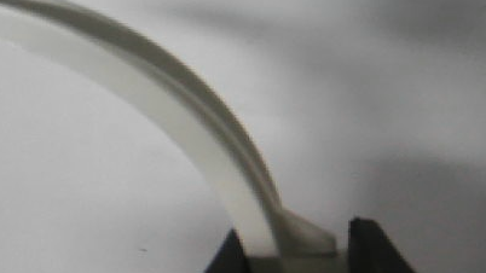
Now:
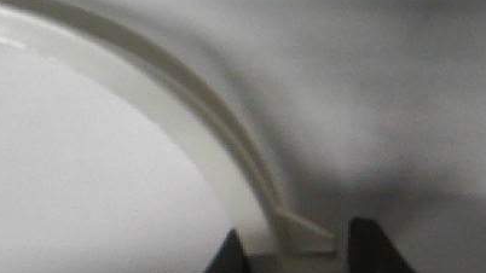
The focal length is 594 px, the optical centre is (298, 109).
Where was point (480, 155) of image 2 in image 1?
[297, 124]
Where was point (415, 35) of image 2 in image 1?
[255, 38]
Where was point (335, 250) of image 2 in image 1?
on the gripper
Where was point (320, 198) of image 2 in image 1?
hidden
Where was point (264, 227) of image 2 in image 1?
moved
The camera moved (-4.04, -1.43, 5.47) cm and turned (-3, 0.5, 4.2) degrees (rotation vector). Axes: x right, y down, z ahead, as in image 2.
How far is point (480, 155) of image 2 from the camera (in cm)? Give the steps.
Match in image 1: (297, 124)
Lens distortion: small
Corrected for the turn = (297, 124) rotated by (3, -0.5, -4.2) degrees = (292, 93)
Disparity in x = 292 - 480 = -188 px
Pixels from centre = 292 - 298 = -6 px
Depth = (focal length * move right - pixels from centre * move ahead) / disparity = (594 * (-4.04) - (-6) * 5.47) / (-188) = (-2399.76 - (-32.82)) / (-188) = -2366.94 / (-188) = 12.6 cm
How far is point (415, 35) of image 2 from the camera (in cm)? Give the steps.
Match in image 1: (255, 38)
Lens distortion: small
Corrected for the turn = (255, 38) rotated by (3, -0.5, -4.2) degrees = (243, 10)
Disparity in x = 243 - 415 = -172 px
Pixels from centre = 243 - 298 = -55 px
Depth = (focal length * move right - pixels from centre * move ahead) / disparity = (594 * (-4.04) - (-55) * 5.47) / (-172) = (-2399.76 - (-300.85)) / (-172) = -2098.91 / (-172) = 12.2 cm
